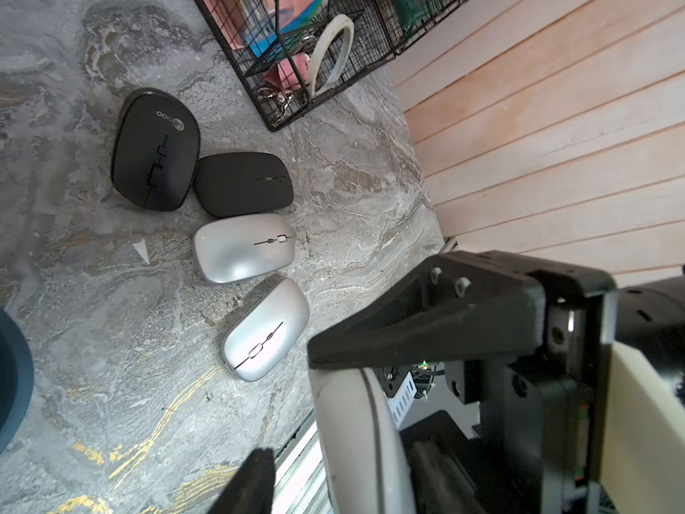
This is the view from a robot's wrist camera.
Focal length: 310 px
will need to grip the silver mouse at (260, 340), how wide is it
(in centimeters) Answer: roughly 5.5cm
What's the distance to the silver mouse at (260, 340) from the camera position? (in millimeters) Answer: roughly 294mm
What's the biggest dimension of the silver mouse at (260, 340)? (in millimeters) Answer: roughly 103mm
